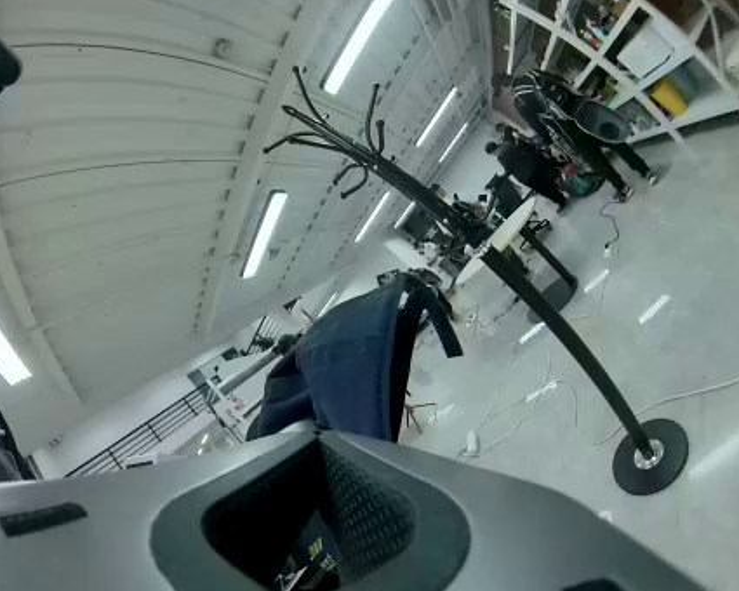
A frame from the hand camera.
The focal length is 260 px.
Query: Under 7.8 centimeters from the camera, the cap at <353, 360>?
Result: nope
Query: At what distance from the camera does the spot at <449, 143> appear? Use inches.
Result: Approximately 189.6 inches.
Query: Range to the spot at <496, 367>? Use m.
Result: Roughly 2.192 meters from the viewpoint.
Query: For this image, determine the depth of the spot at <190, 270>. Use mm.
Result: I'd say 2417 millimeters.
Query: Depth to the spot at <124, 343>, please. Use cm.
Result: About 209.0 centimeters.
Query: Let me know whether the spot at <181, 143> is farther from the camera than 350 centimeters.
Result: nope
